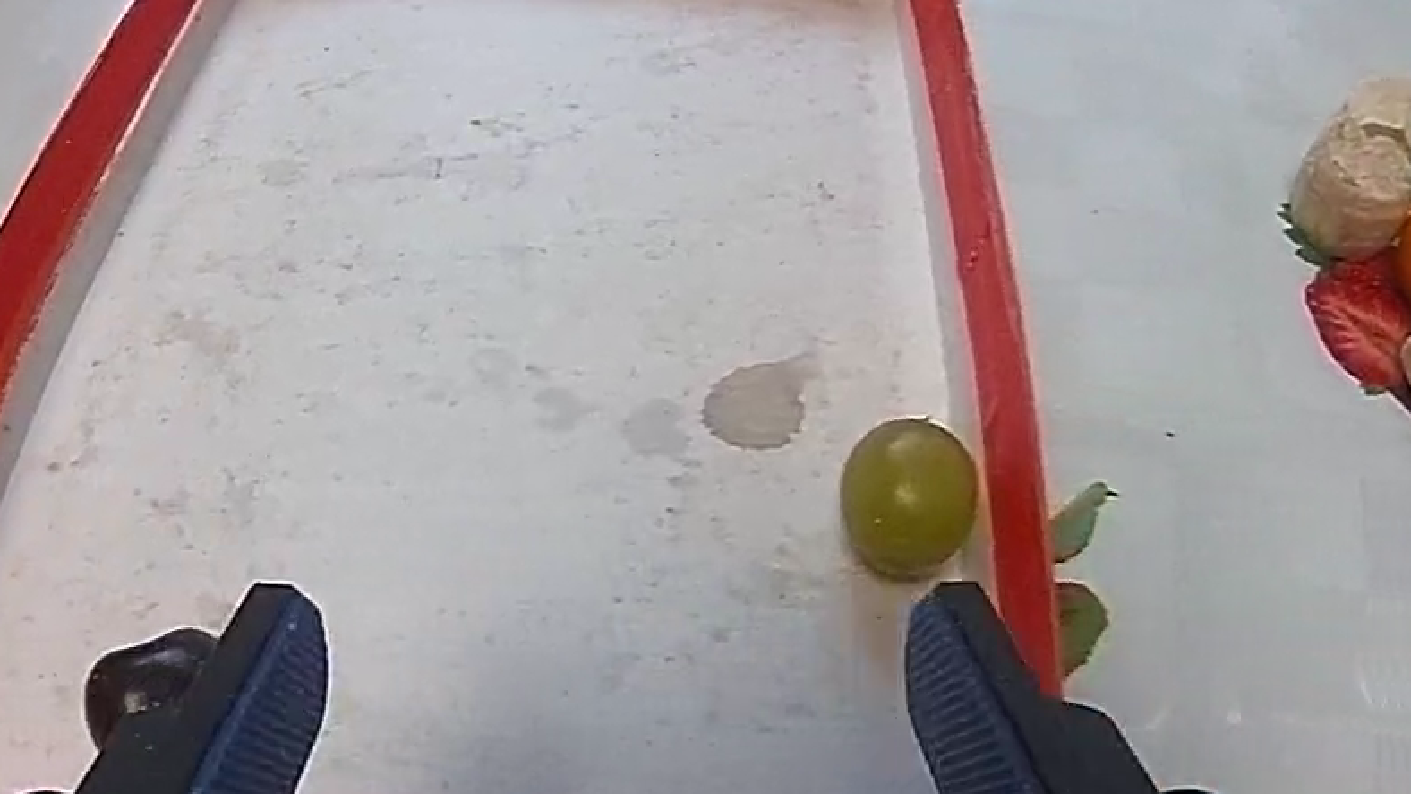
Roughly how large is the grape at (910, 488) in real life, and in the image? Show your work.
True span ≈ 2.9 cm
Endpoints: (910, 418), (910, 583)
Span in the image = 583 - 418 = 165 px
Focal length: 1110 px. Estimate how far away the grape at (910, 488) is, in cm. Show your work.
Distance = focal length × true span / span in the image = 1110 × 2.9 / 165 = 19.5 cm
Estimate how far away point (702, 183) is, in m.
0.259
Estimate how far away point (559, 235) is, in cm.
24.8
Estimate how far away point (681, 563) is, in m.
0.199
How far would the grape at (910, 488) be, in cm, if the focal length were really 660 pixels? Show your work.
Distance = focal length × true span / span in the image = 660 × 2.9 / 165 = 11.6 cm
